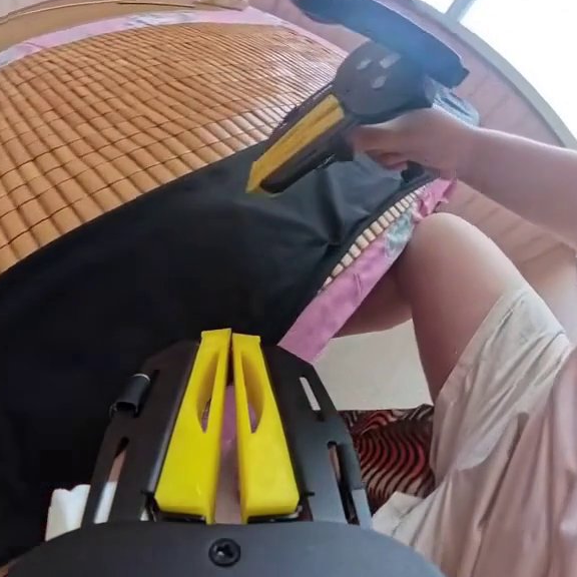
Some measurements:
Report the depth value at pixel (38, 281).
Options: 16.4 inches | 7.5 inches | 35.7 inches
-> 7.5 inches
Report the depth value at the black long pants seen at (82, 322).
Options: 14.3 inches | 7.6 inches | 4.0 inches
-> 7.6 inches
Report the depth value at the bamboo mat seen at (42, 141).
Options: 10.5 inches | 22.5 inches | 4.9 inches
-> 10.5 inches
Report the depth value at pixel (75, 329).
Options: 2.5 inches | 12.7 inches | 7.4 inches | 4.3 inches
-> 7.4 inches
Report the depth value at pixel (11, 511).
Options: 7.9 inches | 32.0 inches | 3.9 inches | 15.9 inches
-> 3.9 inches
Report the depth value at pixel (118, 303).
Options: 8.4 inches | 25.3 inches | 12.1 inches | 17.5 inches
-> 8.4 inches
